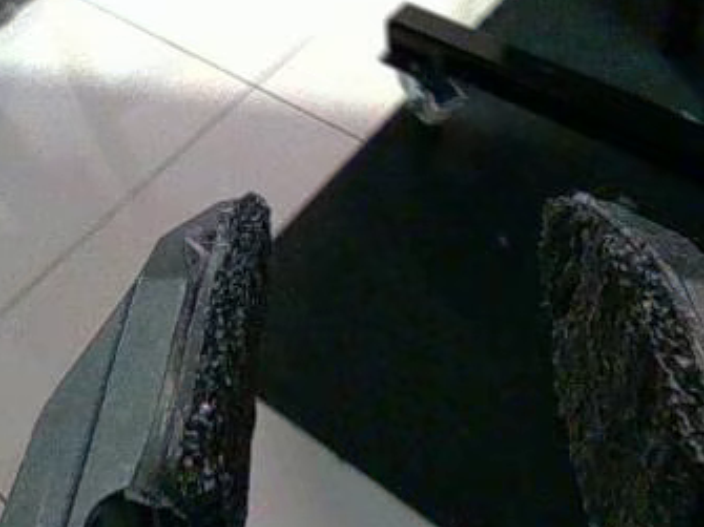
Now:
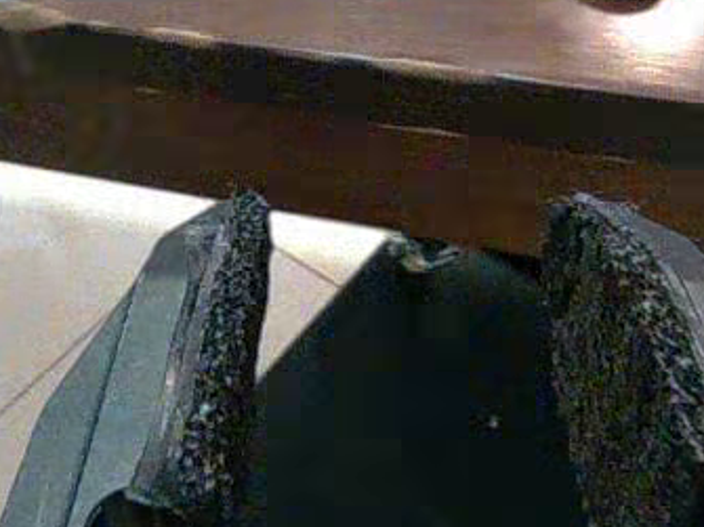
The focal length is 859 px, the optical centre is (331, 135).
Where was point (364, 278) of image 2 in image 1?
[386, 134]
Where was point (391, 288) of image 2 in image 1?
[409, 140]
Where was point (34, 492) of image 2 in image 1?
on the gripper
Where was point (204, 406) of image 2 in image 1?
on the gripper
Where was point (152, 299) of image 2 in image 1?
on the gripper
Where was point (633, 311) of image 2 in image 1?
on the gripper
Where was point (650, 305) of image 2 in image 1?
on the gripper
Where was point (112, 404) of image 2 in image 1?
on the gripper
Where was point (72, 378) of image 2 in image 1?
on the gripper
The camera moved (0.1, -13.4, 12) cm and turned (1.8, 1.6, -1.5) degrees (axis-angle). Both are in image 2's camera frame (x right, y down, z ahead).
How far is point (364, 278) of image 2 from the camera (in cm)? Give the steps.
In image 1: (386, 134)
Lens distortion: small
Without the rotation = (386, 134) rotated by (-1.8, -1.6, 1.5) degrees = (362, 162)
Shift in y = 162 - 278 = -116 px
Pixels from centre = 162 - 135 = 27 px
Depth = (focal length · move down - pixels from centre · move ahead) / shift = (859 · (-13.4) - 27 · 12) / (-116) = (-11510.6 - 324) / (-116) = -11834.6 / (-116) = 102.0 cm
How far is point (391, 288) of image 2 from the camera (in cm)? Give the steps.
In image 1: (409, 140)
Lens distortion: small
Without the rotation = (409, 140) rotated by (-1.8, -1.6, 1.5) degrees = (384, 169)
Shift in y = 169 - 288 = -119 px
Pixels from centre = 169 - 135 = 34 px
Depth = (focal length · move down - pixels from centre · move ahead) / shift = (859 · (-13.4) - 34 · 12) / (-119) = (-11510.6 - 408) / (-119) = -11918.6 / (-119) = 100.2 cm
